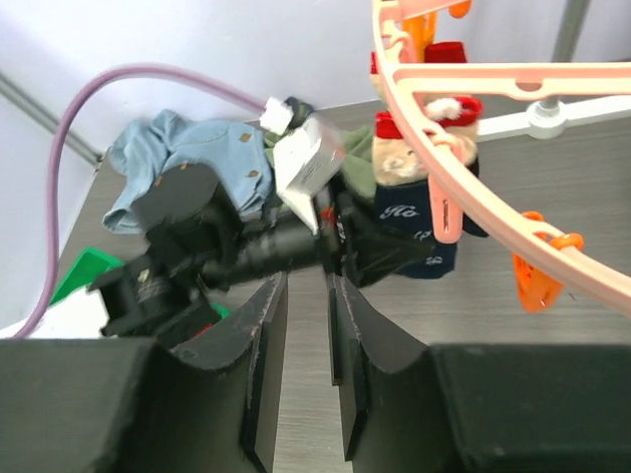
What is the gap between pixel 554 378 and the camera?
32mm

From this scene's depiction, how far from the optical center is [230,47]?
682mm

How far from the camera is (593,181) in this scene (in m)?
0.542

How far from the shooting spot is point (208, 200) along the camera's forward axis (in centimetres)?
26.3

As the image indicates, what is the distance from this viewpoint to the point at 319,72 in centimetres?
70.8

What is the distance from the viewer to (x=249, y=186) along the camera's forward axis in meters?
0.720

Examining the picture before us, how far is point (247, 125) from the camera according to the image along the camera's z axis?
760 millimetres

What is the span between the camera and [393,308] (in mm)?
549

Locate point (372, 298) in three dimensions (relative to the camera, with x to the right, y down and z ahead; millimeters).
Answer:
(82, 89, 566)

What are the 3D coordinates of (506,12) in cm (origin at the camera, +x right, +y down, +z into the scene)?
(28.2, -33.2, 57.6)

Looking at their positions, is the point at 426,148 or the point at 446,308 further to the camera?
the point at 446,308

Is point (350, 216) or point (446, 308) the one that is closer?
point (350, 216)

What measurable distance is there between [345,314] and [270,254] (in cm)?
21.5

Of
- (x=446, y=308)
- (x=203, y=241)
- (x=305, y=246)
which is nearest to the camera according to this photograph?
(x=203, y=241)

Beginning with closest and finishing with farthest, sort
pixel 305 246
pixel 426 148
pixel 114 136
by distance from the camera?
pixel 426 148
pixel 305 246
pixel 114 136

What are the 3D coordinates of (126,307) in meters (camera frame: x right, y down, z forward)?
(-0.144, 0.054, 0.298)

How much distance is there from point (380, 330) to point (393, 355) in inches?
0.65

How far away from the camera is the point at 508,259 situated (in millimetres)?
531

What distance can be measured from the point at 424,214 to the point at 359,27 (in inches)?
17.44

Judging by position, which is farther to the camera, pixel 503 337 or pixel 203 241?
pixel 503 337

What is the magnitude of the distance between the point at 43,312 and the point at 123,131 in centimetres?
66.9

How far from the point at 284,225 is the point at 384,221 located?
0.084 m

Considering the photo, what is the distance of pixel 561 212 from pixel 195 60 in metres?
0.655
